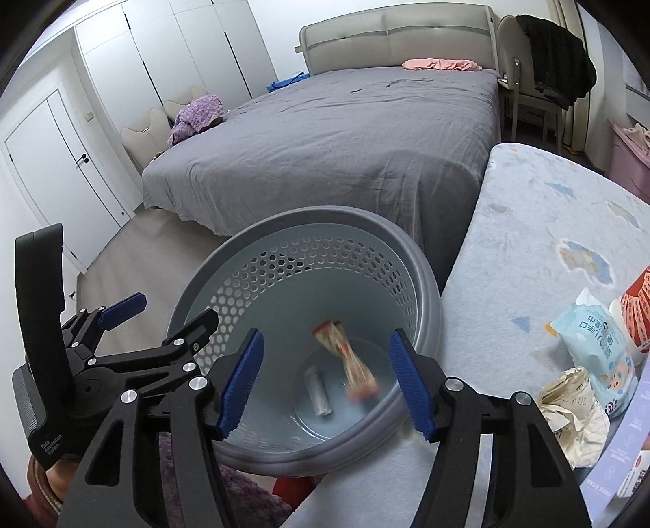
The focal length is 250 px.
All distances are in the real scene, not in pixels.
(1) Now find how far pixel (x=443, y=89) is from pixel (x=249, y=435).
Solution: 96.3 cm
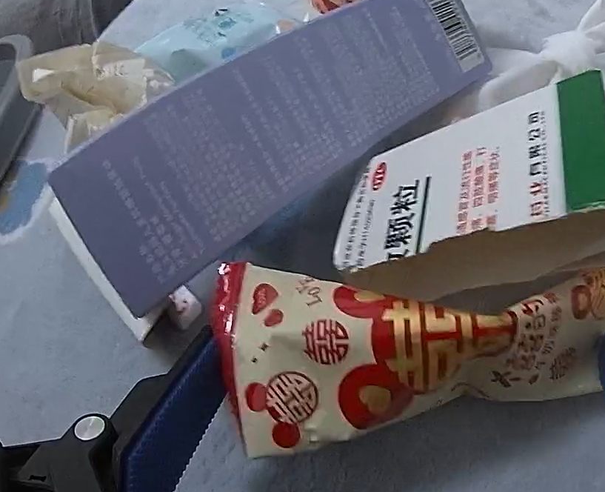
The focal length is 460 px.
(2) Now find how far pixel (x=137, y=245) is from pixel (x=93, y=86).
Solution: 8.8 cm
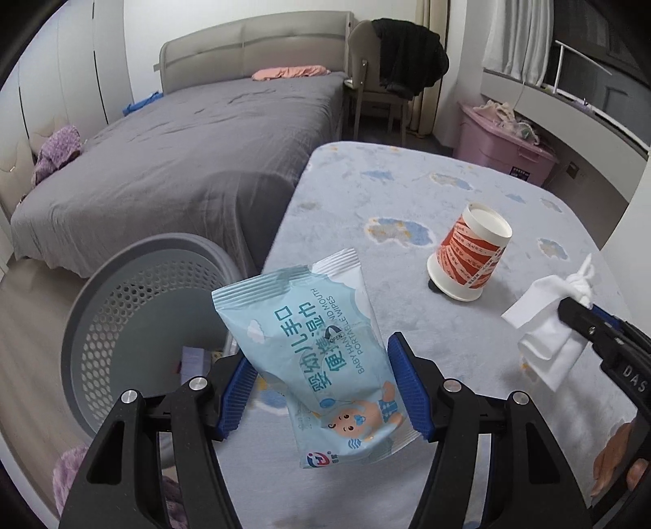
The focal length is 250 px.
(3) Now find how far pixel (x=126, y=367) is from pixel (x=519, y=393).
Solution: 42.9 cm
